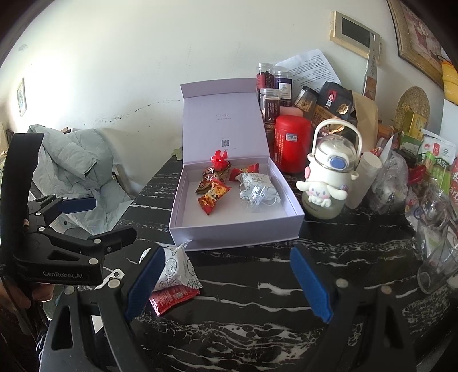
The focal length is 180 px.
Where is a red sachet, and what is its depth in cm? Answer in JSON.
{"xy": [253, 168], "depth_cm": 42.5}
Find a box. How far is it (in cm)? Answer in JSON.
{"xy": [221, 112], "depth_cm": 45.8}
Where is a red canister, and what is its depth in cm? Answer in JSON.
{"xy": [293, 131], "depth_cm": 40.1}
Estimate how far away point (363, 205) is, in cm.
35.4
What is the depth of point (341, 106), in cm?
31.1
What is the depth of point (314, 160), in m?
0.297
